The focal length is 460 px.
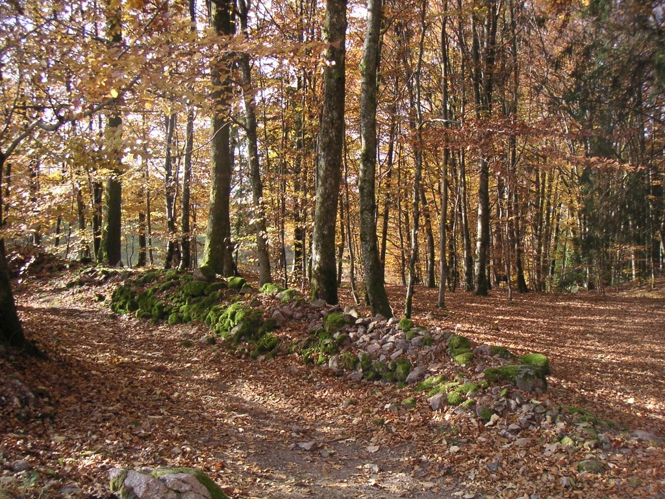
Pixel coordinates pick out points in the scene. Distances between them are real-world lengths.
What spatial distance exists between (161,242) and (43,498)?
21237 mm

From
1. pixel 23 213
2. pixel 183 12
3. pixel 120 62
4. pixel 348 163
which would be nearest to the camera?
pixel 120 62

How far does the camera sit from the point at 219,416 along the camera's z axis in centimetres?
577

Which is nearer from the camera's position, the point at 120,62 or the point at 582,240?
the point at 120,62

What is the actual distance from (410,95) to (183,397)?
978 centimetres

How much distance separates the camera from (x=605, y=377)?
7.28 metres

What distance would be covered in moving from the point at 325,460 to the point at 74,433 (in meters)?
2.46

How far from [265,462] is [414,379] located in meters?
2.50

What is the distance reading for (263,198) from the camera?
11969 millimetres

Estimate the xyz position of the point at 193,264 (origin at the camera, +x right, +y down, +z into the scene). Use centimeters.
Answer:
(-626, 66, 2066)

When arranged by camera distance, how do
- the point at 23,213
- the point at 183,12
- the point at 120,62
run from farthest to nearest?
1. the point at 183,12
2. the point at 23,213
3. the point at 120,62

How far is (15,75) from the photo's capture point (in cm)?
547

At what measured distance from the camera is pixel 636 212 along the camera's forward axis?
9.50 meters

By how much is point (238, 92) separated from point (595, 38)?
7.76m

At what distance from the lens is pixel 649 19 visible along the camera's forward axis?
26.3ft

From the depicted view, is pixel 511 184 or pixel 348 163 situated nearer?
pixel 511 184

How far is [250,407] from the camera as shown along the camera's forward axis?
6.22m

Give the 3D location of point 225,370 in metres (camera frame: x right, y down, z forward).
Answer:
(-1.78, 1.99, 7.60)

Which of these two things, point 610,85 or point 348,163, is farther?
point 348,163

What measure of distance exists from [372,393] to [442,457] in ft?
5.79

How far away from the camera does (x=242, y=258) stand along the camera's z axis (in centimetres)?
2320

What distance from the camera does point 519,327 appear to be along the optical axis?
35.4 feet

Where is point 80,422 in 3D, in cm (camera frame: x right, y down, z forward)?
(-252, 173, 459)
